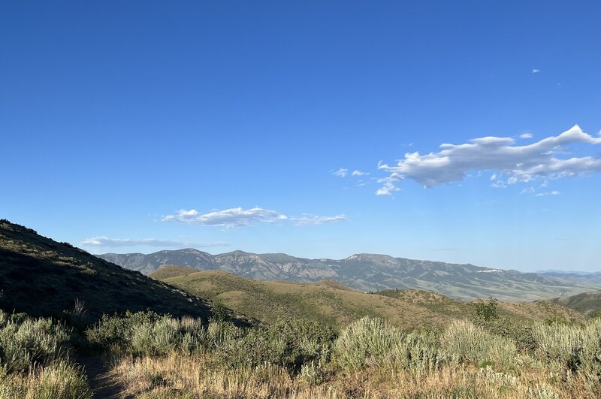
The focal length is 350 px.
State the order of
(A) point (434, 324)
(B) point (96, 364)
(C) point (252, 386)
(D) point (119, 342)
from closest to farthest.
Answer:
1. (C) point (252, 386)
2. (B) point (96, 364)
3. (D) point (119, 342)
4. (A) point (434, 324)

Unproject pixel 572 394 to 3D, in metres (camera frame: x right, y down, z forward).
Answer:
(4.90, 3.52, 6.29)

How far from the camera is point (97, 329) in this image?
43.1 ft

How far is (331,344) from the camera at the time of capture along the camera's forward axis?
11086 millimetres

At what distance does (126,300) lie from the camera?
32.6m

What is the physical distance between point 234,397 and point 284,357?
2.68 meters

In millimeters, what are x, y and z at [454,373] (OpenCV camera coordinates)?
(3174, 3601, 7199)

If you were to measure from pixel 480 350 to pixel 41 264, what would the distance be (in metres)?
36.6

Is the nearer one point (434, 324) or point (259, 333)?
point (259, 333)

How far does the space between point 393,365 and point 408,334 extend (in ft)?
8.56

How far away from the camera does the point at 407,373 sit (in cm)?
765

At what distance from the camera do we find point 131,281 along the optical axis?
1714 inches

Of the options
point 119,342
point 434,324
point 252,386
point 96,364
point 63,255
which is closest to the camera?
point 252,386

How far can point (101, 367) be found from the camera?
976 centimetres

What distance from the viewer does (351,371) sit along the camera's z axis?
8.59m

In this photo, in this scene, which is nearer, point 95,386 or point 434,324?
point 95,386

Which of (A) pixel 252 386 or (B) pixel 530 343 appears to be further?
(B) pixel 530 343

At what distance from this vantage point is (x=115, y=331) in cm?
1288

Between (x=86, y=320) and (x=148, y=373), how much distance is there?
11.7 m

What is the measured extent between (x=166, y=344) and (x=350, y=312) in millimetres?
72879

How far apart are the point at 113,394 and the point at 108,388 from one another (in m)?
0.53

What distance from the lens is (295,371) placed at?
881cm

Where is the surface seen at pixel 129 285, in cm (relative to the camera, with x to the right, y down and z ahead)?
(-1939, 980, 3953)
